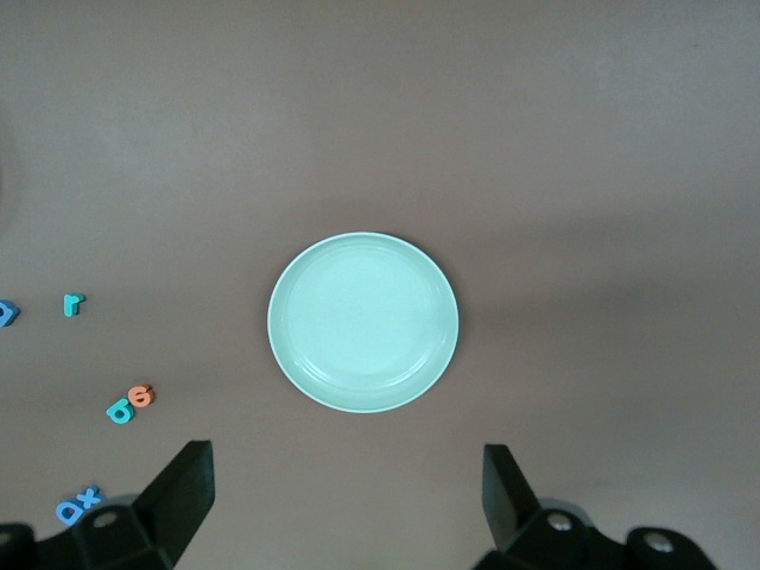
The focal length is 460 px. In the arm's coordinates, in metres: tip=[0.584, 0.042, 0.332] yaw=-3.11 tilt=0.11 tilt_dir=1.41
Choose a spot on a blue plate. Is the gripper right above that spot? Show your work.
Blue plate: pixel (362, 323)
Going straight down, the gripper lands at: (376, 273)
Error right in the image ≈ -0.016 m
Error up in the image ≈ -0.056 m
Image right, in the arm's axes = (cos(yaw), sin(yaw)) = (cos(-3.11), sin(-3.11)) = (-1.000, -0.032)
Image up, in the arm's axes = (-sin(yaw), cos(yaw)) = (0.032, -1.000)
Move = error right × image right + error up × image up = -0.016 × (-1.000, -0.032) + (-0.056) × (0.032, -1.000) = (0.014, 0.057) m
New position = tip + move = (0.584, 0.042) + (0.014, 0.057) = (0.598, 0.099) m
Distance to move = √(0.014² + 0.057²) = 0.059 m
Lined up (within 0.02 m)? 0.059 ≥ 0.02, so no
